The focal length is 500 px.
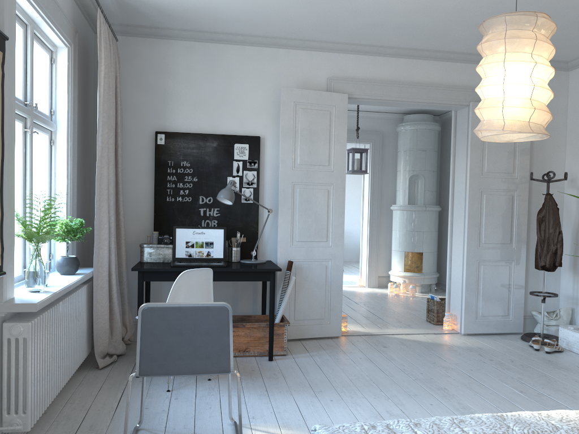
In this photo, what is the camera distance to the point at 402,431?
147 centimetres

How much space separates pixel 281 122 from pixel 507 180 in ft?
7.82

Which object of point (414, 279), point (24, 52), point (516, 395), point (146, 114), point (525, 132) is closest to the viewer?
point (525, 132)

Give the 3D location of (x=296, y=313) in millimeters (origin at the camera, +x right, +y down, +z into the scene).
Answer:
(61, 816, 4691)

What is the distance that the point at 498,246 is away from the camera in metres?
5.10

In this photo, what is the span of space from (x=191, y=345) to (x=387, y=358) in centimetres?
233

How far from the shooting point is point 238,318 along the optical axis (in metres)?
4.44

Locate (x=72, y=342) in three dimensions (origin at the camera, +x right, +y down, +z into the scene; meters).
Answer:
(-1.42, 0.76, 3.28)

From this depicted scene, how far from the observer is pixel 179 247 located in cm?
425

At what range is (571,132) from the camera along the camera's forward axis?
5.21m

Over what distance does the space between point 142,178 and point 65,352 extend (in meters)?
1.89

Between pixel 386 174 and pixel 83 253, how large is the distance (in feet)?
17.2

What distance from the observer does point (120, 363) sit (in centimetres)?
392

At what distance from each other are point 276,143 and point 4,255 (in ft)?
9.19

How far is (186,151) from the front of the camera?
14.9 feet

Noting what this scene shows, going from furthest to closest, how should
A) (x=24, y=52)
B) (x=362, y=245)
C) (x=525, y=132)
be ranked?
1. (x=362, y=245)
2. (x=24, y=52)
3. (x=525, y=132)

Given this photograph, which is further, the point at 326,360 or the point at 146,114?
the point at 146,114

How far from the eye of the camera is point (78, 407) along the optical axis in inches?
120

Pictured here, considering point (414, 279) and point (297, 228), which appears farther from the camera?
point (414, 279)

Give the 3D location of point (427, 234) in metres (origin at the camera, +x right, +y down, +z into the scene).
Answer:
(2.09, 0.12, 7.61)

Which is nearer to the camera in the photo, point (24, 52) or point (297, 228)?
point (24, 52)

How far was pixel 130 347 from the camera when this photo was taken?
438 centimetres

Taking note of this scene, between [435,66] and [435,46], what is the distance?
10.2 inches
